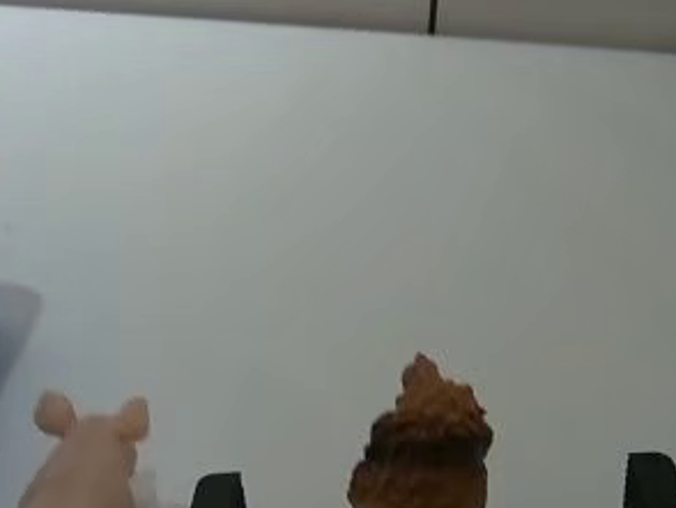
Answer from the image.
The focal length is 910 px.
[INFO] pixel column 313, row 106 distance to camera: 46.8 cm
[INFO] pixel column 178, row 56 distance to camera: 50.9 cm
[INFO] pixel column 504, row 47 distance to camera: 52.4 cm
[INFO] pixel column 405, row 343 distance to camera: 33.7 cm
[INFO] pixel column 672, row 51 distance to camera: 53.0 cm
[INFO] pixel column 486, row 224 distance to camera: 39.4 cm
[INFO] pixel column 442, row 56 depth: 51.2 cm
